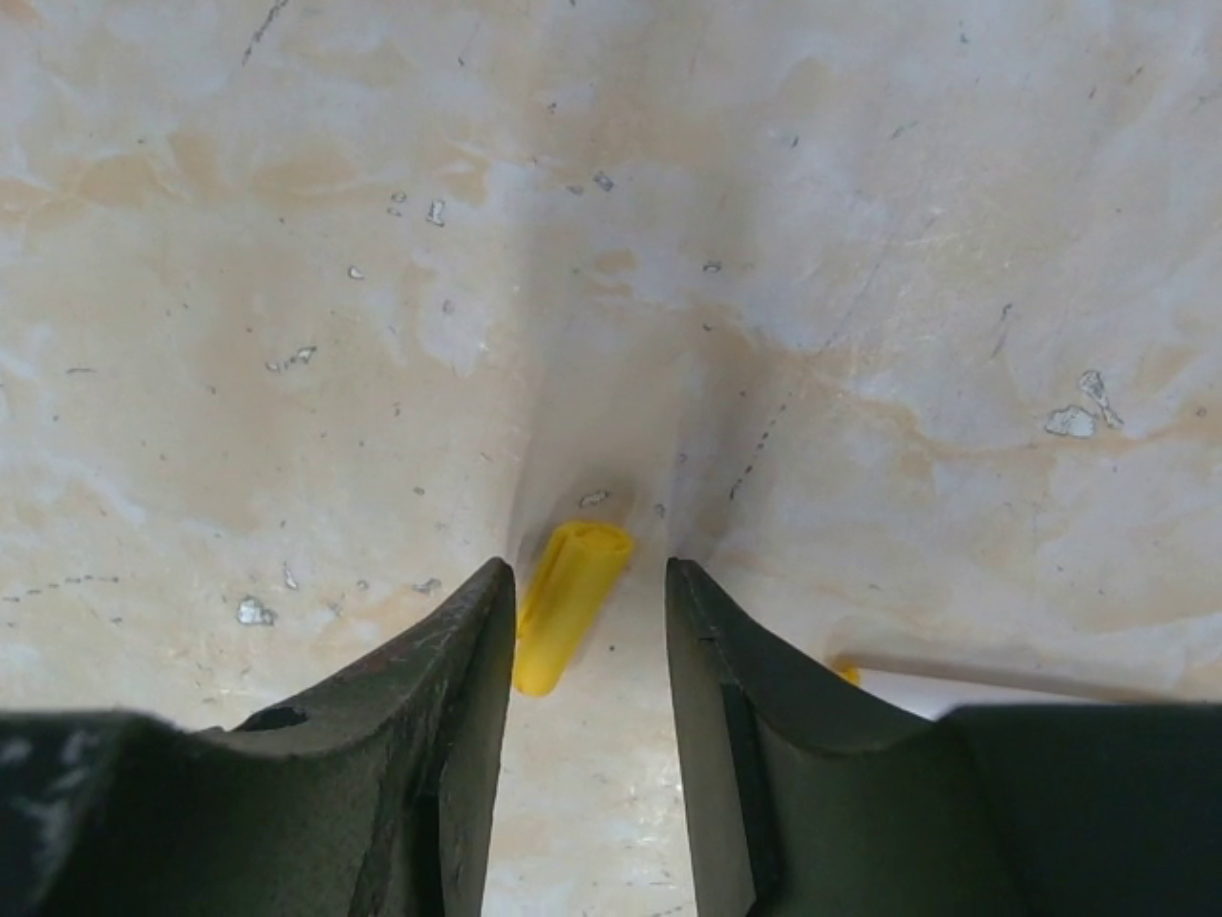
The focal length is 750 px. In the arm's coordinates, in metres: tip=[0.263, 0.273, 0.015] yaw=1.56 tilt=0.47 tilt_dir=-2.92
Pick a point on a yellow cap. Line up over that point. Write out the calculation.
Yellow cap: at (587, 554)
Spot straight below the gripper: (592, 566)
Offset right in the picture: about 0.000 m
Offset up in the picture: about 0.005 m
Picture right, in the arm's axes = (cos(yaw), sin(yaw)) = (cos(1.56), sin(1.56)) = (0.011, 1.000)
Picture up, in the arm's axes = (-sin(yaw), cos(yaw)) = (-1.000, 0.011)
Move = offset right * picture right + offset up * picture up = 0.000 * (0.011, 1.000) + 0.005 * (-1.000, 0.011) = (-0.005, 0.000) m
Target = tip + move = (0.263, 0.273) + (-0.005, 0.000) = (0.258, 0.273) m
Length of the move = sqrt((-0.005)^2 + 0.000^2) = 0.005 m
Already lined up (within 0.02 m)? 0.005 < 0.02, so yes
